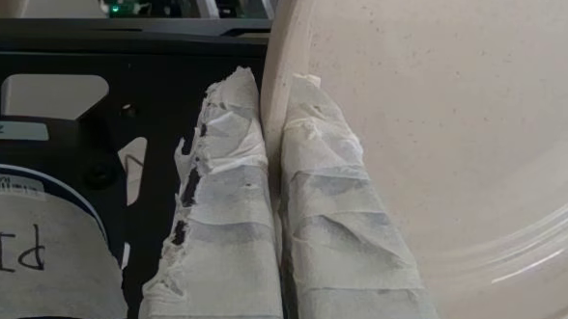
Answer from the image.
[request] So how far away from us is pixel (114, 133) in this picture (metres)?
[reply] 0.209 m
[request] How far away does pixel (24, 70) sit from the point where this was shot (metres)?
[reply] 0.190 m
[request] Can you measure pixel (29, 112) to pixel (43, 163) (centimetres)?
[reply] 2.5 cm
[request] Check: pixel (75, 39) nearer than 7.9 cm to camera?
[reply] no
